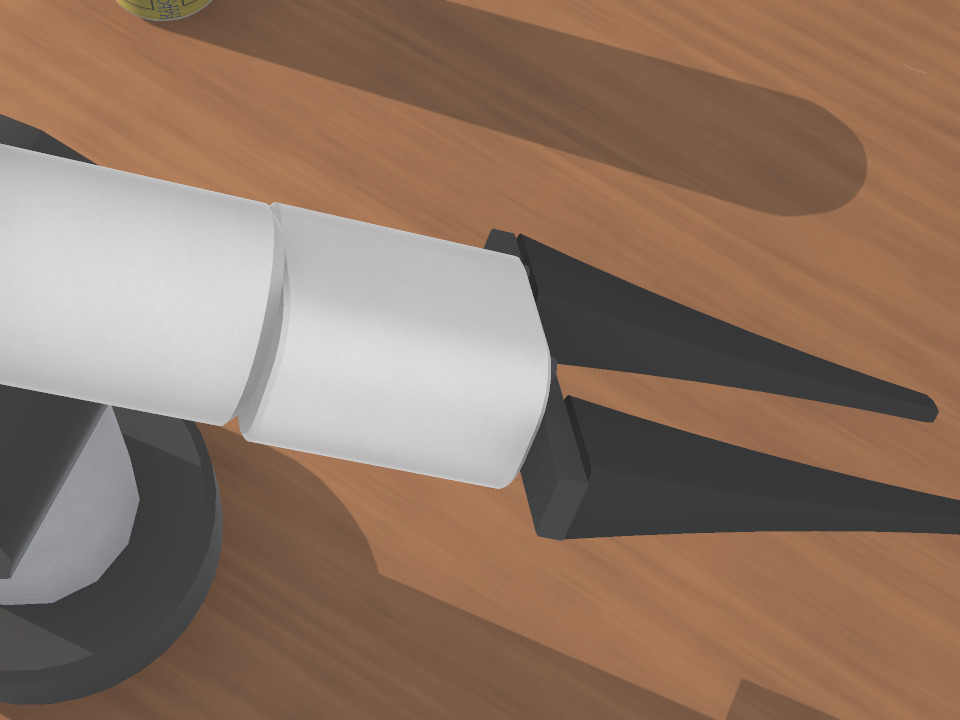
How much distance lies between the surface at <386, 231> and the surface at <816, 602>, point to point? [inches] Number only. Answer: 17.9
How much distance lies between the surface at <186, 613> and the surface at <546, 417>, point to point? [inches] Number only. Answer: 17.2
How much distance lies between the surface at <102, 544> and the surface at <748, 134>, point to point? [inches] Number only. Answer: 13.2
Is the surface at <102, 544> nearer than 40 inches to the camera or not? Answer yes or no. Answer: Yes
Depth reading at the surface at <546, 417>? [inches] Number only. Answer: 16.6
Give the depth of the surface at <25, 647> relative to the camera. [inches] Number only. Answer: 31.8
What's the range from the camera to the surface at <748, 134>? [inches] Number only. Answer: 37.1
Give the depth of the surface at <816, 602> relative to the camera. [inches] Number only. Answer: 33.6
